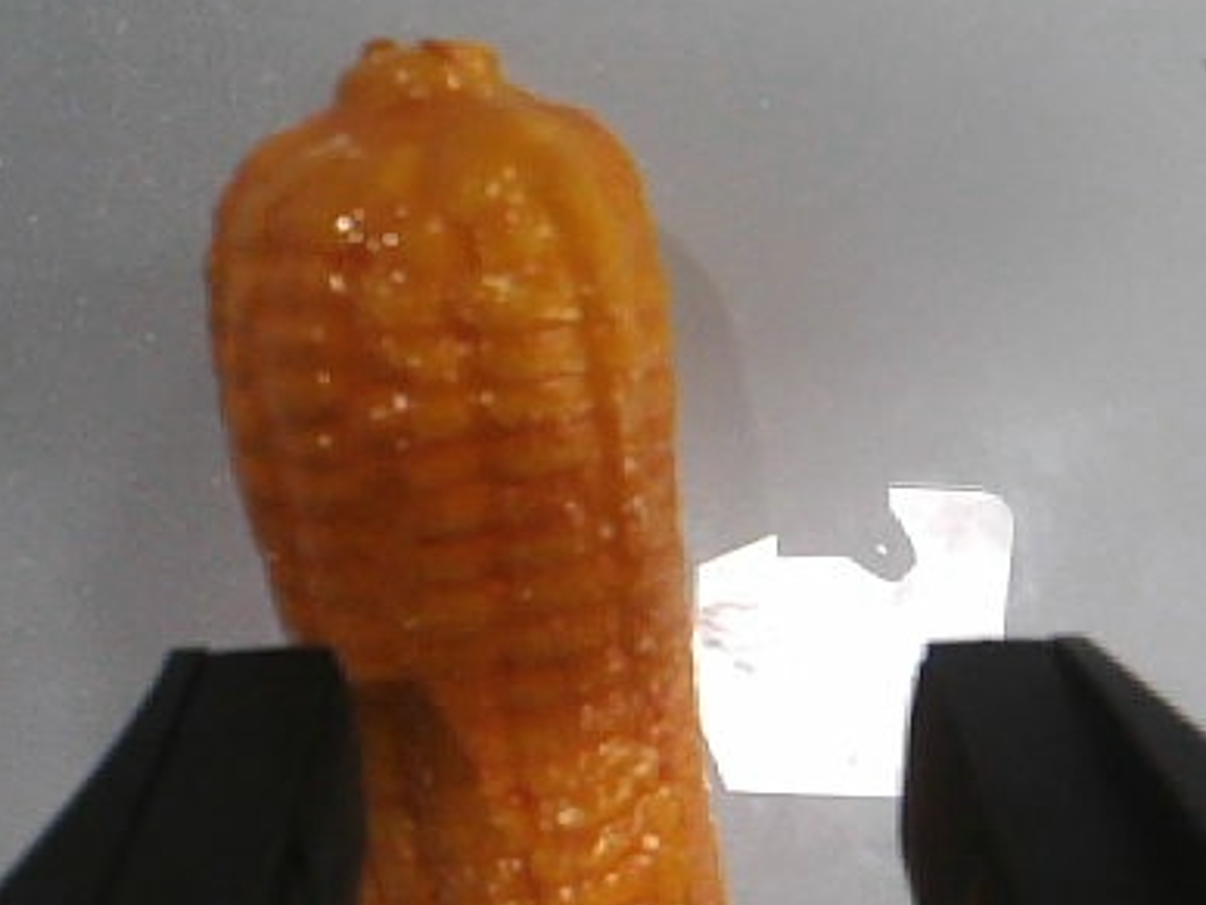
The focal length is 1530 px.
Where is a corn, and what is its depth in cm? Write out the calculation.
Pixel: (439, 318)
Edge pixels: (282, 610), (685, 571)
Span in the image = √((685 - 282)² + (610 - 571)²) = 405 px
Real span ≈ 3.7 cm
Distance = focal length · real span / span in the image = 1530 · 3.7 / 405 = 14.0 cm
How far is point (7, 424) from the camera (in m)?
0.177
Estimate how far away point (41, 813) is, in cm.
18.5
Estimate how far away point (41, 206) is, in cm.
17.3
